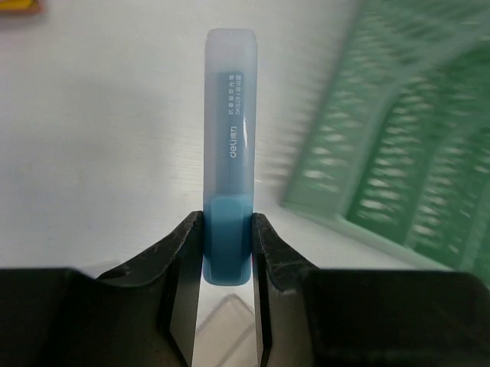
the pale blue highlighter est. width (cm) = 2
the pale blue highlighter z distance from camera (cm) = 13
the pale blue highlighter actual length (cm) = 11
